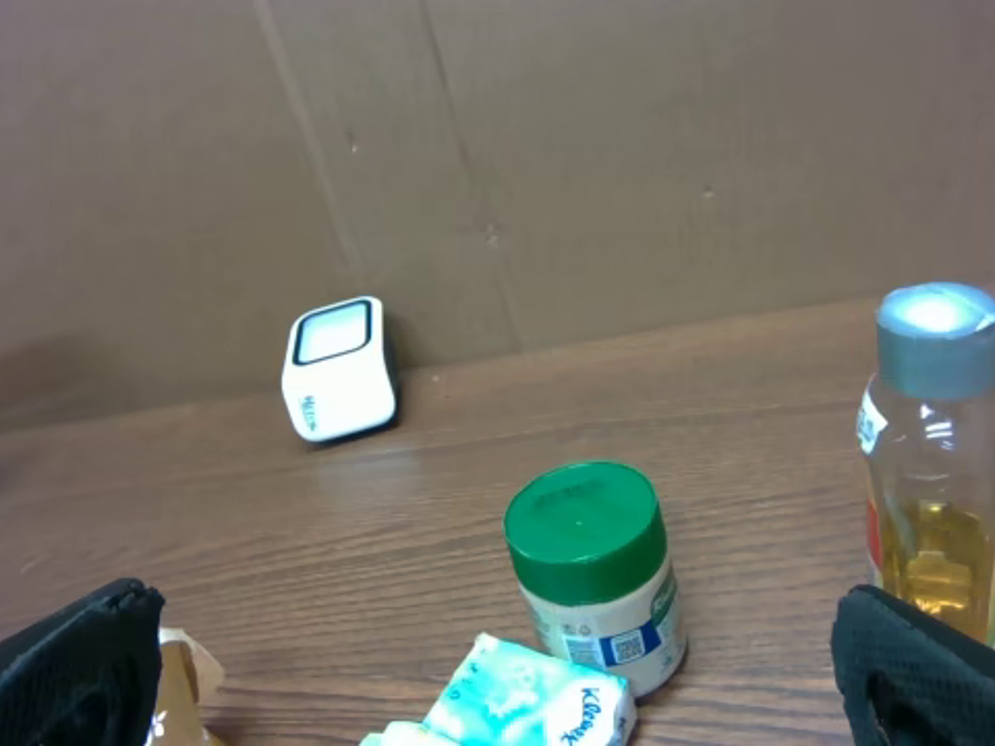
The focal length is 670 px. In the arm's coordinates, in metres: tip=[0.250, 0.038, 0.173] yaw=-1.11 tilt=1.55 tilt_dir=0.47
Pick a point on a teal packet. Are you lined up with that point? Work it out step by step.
Teal packet: pixel (521, 697)
Going straight down, the gripper lands: below the picture
Error right in the picture ≈ -0.036 m
Error up in the picture ≈ 0.109 m
Picture right, in the arm's axes = (cos(yaw), sin(yaw)) = (cos(-1.11), sin(-1.11)) = (0.445, -0.896)
Picture up, in the arm's axes = (-sin(yaw), cos(yaw)) = (0.896, 0.445)
Move = error right × picture right + error up × picture up = -0.036 × (0.445, -0.896) + 0.109 × (0.896, 0.445) = (0.082, 0.081) m
Target = tip + move = (0.250, 0.038) + (0.082, 0.081) = (0.332, 0.119) m
Distance to move = √(0.082² + 0.081²) = 0.115 m
Lined up (within 0.02 m)? 0.115 ≥ 0.02, so no
